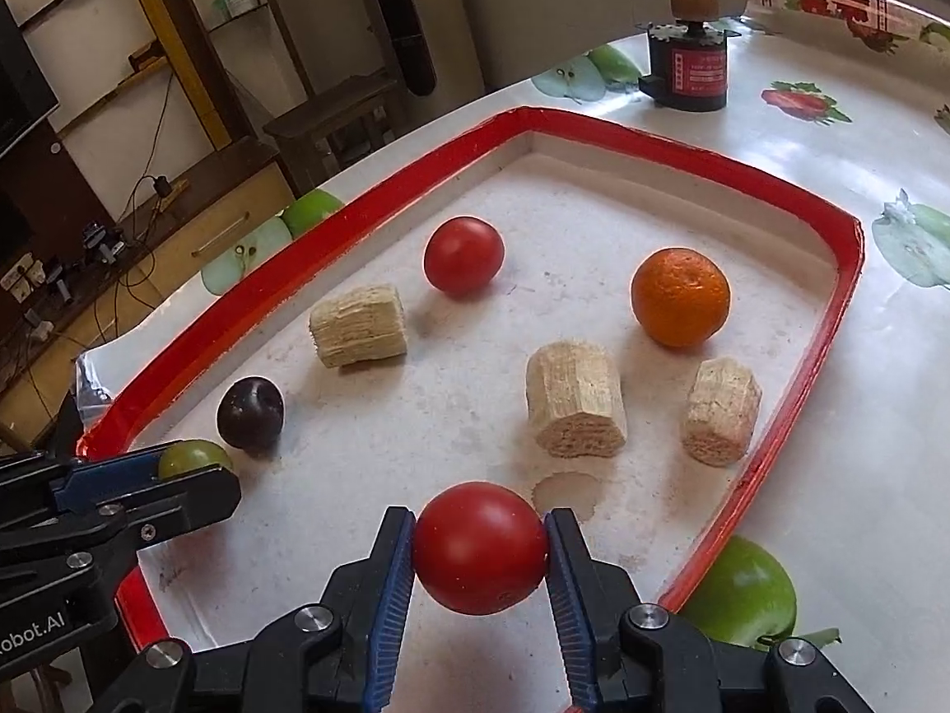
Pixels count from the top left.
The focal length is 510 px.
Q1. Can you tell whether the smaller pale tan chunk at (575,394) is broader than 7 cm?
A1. no

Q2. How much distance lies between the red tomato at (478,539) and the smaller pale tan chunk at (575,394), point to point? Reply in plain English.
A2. Close to 5.8 cm.

